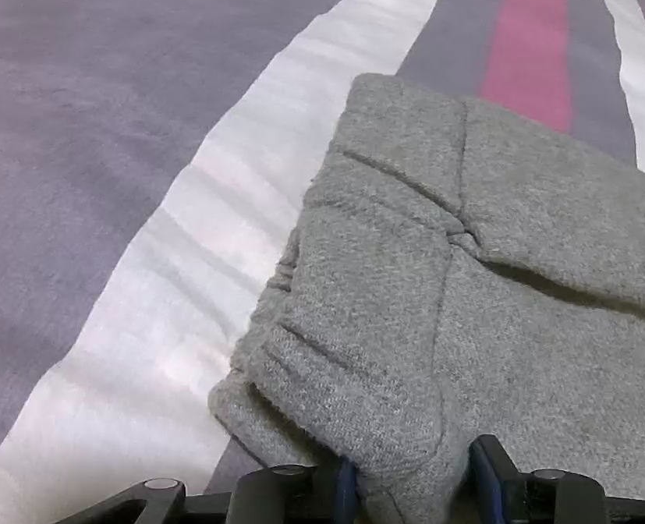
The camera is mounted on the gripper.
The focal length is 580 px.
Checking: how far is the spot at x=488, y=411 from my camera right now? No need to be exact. It's about 144 millimeters away.
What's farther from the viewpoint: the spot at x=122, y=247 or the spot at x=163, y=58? The spot at x=163, y=58, I'd say.
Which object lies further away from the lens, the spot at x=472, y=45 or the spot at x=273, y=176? The spot at x=472, y=45, I'd say.
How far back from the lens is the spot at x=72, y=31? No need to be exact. Around 245 millimeters.
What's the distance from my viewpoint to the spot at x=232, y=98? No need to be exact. Close to 237 millimeters.
